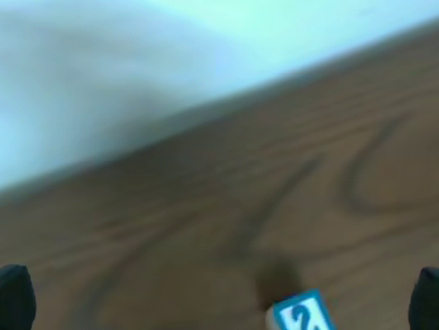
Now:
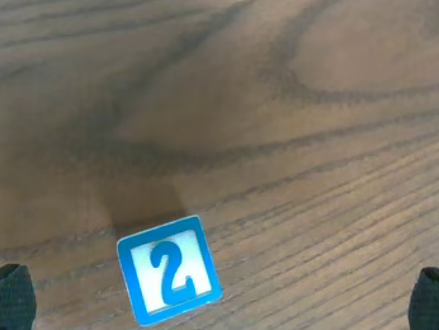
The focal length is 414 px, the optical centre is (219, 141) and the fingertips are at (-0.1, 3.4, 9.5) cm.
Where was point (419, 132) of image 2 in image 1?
out of view
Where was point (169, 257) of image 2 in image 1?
[303, 314]
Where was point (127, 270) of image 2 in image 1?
[279, 324]
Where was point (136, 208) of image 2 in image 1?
[273, 291]
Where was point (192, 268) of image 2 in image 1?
[317, 320]
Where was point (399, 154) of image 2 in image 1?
[436, 242]
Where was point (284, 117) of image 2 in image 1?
[355, 225]
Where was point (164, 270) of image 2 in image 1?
[301, 322]
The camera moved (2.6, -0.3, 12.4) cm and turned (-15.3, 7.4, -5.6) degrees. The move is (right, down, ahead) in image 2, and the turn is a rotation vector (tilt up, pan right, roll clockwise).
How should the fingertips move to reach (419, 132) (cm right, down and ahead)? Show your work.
Match in image 1: out of view, so can't triangulate
Depth by eye ~ 20.7 cm
Right of the camera = (x - centre x) * depth / focal length = (419 - 219) * 20.7 / 414 = 10.0 cm
Down from the camera = (y - centre y) * depth / focal length = (132 - 141) * 20.7 / 414 = -0.4 cm
From the fingertips = (right, down, depth) - fingertips = (10.0, -0.4, 20.7) - (-0.1, 3.4, 9.5) = (10.1, -3.8, 11.2) cm
If I closed now, would that point be between the fingertips? no
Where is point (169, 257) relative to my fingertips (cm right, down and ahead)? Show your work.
Match in image 1: (303, 314)
Lens distortion: small
Without the rotation = (303, 314) rotated by (15.3, -7.4, 5.6) degrees = (234, 197)
Parallax in x = 234 - 169 = 65 px
Pixels from centre = 234 - 219 = 15 px
Depth = (focal length * move right - pixels from centre * move ahead) / parallax = (414 * 2.6 - 15 * 12.4) / 65 = (1076.4 - 186) / 65 = 890.4 / 65 = 13.7 cm
Right of the camera = (x - centre x) * depth / focal length = (169 - 219) * 13.7 / 414 = -1.7 cm
Down from the camera = (y - centre y) * depth / focal length = (257 - 141) * 13.7 / 414 = 3.8 cm
From the fingertips = (right, down, depth) - fingertips = (-1.7, 3.8, 13.7) - (-0.1, 3.4, 9.5) = (-1.6, 0.4, 4.2) cm
If I closed now, would that point be between the fingertips? no
